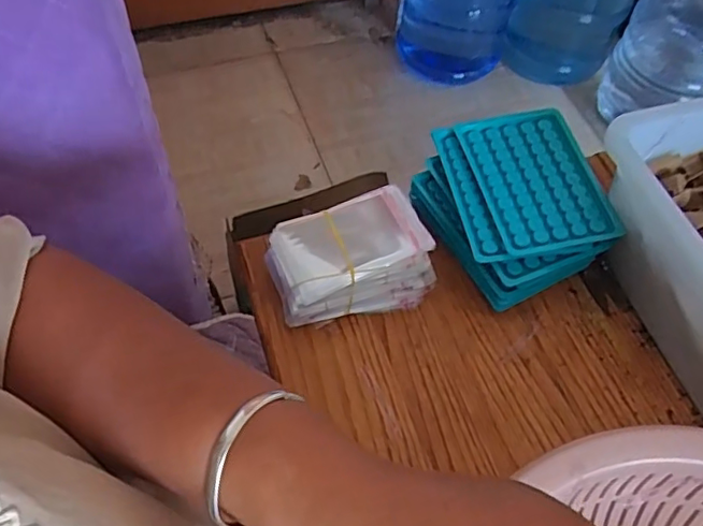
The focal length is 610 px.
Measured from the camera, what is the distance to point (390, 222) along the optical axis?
1.500 feet

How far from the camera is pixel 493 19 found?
1.249 metres

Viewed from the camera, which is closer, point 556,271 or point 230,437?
point 230,437

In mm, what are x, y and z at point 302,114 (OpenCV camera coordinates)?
(-104, -317, 1311)

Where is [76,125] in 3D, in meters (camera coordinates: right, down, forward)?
(-0.182, -0.091, 0.407)

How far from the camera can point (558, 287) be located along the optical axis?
0.489 m

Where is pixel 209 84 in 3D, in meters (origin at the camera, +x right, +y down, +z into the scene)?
(-0.309, -0.388, 1.334)

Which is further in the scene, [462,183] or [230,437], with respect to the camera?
[462,183]

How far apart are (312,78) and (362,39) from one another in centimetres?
17.0

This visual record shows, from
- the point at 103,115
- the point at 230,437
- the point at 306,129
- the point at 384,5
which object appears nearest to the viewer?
the point at 230,437

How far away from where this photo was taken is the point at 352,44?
55.78 inches

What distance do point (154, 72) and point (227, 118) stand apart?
236 millimetres

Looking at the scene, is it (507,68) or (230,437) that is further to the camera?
(507,68)

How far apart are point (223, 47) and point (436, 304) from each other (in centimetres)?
110.4

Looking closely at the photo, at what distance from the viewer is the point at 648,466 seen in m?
0.315

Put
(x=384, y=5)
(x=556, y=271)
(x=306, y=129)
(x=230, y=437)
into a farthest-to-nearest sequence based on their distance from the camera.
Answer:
1. (x=384, y=5)
2. (x=306, y=129)
3. (x=556, y=271)
4. (x=230, y=437)

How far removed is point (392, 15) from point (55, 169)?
1.144m

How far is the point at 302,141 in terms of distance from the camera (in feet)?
4.153

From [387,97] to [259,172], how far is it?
333 millimetres

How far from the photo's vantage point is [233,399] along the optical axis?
23.3 cm

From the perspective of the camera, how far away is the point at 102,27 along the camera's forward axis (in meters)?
0.383

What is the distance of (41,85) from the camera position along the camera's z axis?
38.2cm

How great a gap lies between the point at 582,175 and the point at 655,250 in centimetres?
8.3
